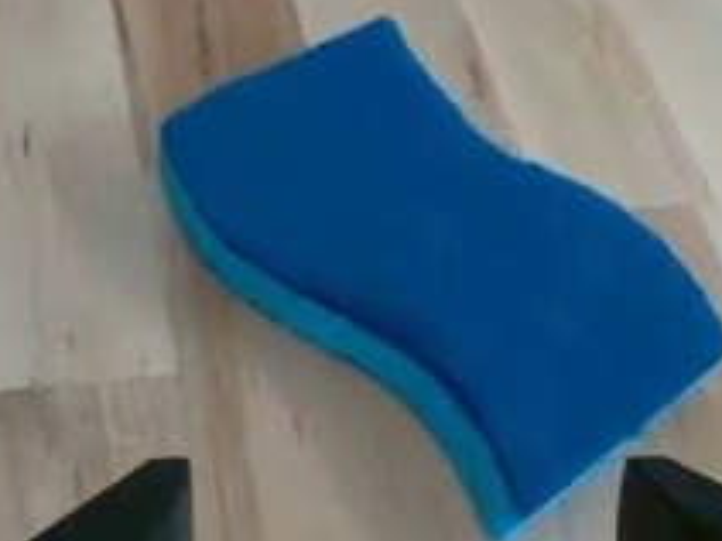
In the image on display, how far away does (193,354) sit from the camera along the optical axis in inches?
8.05

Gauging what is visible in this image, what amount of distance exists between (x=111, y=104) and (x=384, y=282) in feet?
0.247

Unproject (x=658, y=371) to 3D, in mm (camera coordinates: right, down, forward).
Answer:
(55, 19, 208)

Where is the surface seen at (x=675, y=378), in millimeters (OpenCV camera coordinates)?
(58, 20, 207)

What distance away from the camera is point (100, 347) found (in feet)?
0.659

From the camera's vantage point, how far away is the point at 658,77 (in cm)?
28.4

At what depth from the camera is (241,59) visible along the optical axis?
25.3cm

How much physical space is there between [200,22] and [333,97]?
0.045m

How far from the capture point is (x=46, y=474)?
0.184 m

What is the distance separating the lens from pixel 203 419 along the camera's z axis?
197 millimetres

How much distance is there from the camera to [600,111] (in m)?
0.271

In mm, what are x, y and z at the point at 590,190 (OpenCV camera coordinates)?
(47, -16, 231)

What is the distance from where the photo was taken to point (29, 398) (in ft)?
0.628

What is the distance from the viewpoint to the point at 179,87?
0.243m

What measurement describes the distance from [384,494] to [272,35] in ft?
0.381

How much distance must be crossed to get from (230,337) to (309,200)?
0.030 m
